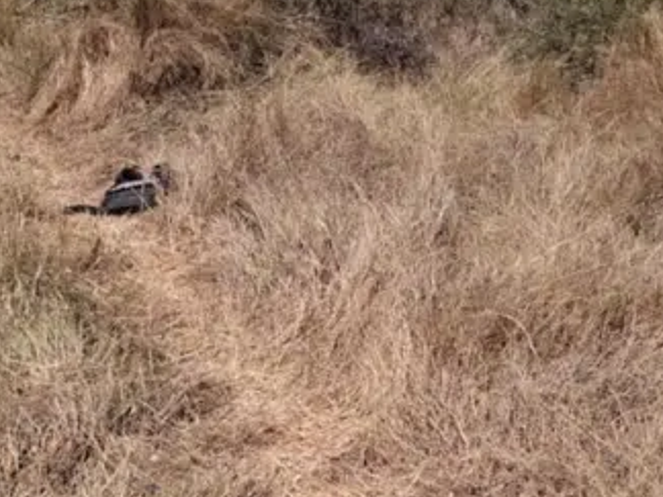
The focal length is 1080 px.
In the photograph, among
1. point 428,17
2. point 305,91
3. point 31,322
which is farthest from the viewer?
point 428,17

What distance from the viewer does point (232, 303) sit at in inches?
165

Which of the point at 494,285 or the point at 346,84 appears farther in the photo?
the point at 346,84

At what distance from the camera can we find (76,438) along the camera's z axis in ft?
10.0

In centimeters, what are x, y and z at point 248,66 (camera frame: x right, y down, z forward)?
(-50, -112, 682)

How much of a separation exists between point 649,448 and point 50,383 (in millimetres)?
1770

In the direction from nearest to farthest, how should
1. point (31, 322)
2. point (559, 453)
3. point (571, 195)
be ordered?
1. point (559, 453)
2. point (31, 322)
3. point (571, 195)

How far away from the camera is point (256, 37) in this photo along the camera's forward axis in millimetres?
6904

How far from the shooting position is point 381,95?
6.25 metres

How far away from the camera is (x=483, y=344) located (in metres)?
3.50

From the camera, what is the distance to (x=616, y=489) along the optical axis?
8.76 feet

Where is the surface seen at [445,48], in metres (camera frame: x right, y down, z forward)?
(0.77, -1.33, 7.30)

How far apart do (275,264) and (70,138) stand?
101 inches

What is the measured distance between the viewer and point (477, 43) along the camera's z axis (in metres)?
7.21

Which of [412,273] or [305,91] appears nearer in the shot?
[412,273]

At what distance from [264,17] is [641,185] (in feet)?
10.2

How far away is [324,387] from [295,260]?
0.77m

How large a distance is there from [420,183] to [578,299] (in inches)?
48.2

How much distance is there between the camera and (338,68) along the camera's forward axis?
676 cm

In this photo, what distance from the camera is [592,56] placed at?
267 inches

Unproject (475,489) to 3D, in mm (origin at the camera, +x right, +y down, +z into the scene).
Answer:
(395, 660, 2898)

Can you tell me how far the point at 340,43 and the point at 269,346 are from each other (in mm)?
3887

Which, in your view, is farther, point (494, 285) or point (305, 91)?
point (305, 91)
